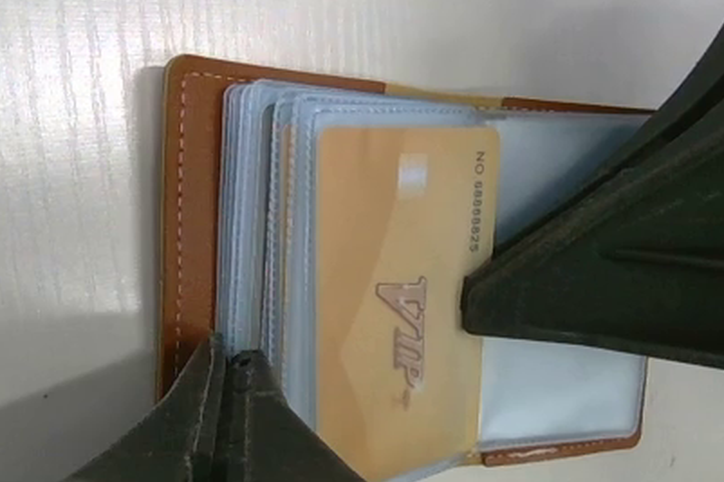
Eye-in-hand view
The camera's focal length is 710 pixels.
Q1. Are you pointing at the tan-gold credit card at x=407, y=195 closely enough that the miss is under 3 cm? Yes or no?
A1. no

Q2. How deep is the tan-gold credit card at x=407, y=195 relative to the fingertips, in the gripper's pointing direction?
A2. about 3.9 cm

